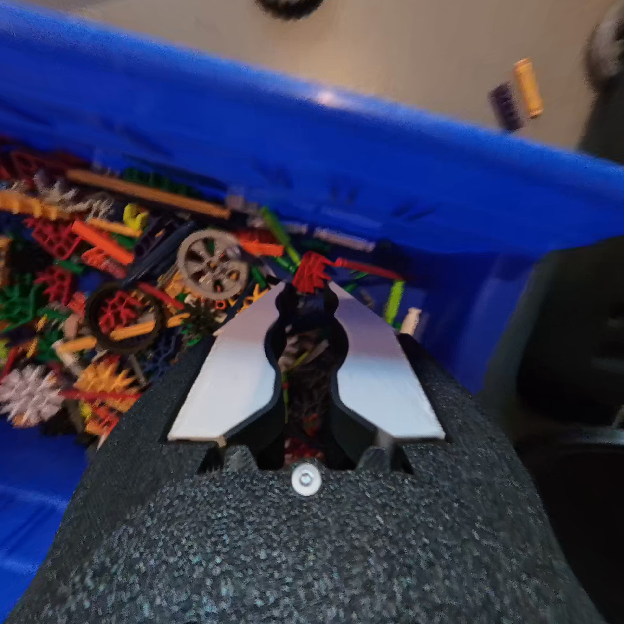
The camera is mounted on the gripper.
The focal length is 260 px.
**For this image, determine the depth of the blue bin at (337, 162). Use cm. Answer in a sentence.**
The blue bin at (337, 162) sits 6.7 cm from the camera.

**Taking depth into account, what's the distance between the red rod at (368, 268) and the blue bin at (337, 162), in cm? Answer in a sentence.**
Measured in 3D, the distance from the red rod at (368, 268) to the blue bin at (337, 162) is 8.2 cm.

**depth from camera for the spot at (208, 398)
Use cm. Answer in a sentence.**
The camera sees the spot at (208, 398) at a depth of 7.2 cm.

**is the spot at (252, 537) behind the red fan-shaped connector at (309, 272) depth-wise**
no

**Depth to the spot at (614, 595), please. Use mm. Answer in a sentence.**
Measured from the camera, the spot at (614, 595) is 104 mm away.

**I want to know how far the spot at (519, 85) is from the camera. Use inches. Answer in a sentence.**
The range from the camera to the spot at (519, 85) is 5.1 in.

